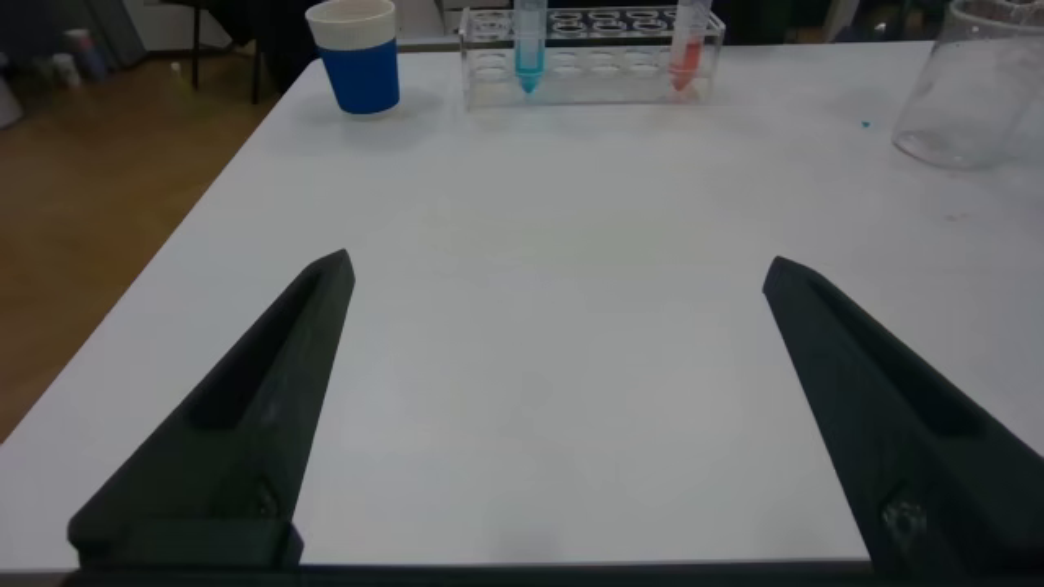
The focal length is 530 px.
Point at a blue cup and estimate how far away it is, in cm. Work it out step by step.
Location: (349, 23)
Edges: (322, 58), (395, 55)
Apparent size = √((395 − 322)² + (58 − 55)²) = 73 px
Real size ≈ 6.3 cm
Depth = focal length × real size / apparent size = 530 × 6.3 / 73 = 45.7 cm
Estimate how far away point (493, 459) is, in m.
0.243
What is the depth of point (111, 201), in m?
1.731
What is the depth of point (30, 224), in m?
1.646
